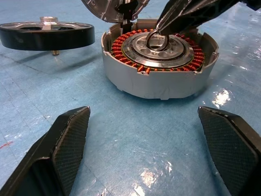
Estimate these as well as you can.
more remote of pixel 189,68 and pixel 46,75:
Pixel 46,75
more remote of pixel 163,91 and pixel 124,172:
Pixel 163,91
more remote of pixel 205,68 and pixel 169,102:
Pixel 169,102
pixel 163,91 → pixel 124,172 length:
5.6 centimetres
